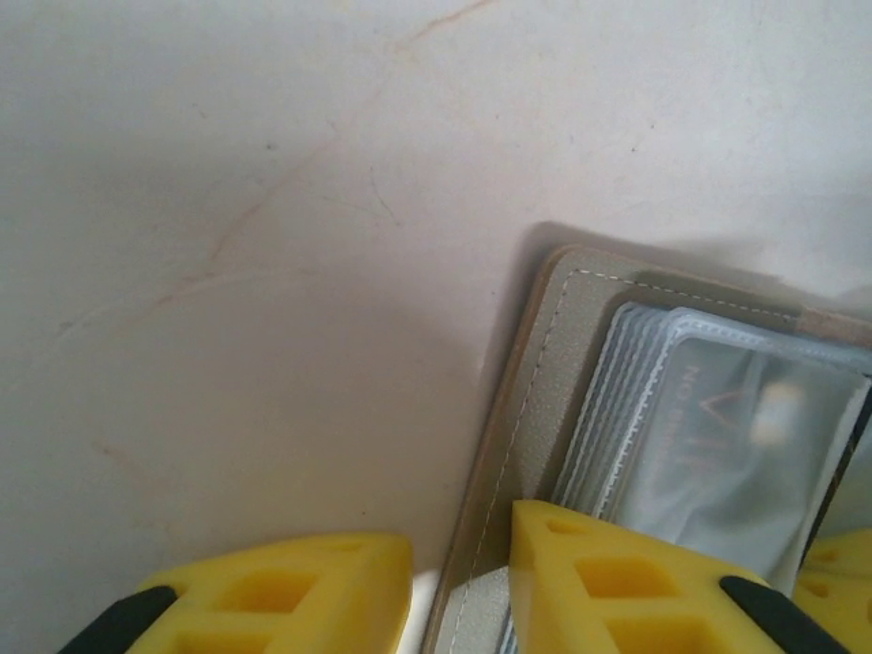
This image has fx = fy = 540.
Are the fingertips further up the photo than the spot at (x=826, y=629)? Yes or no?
yes

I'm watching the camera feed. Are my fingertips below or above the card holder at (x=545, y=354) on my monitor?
below

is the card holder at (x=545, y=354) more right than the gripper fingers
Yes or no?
yes

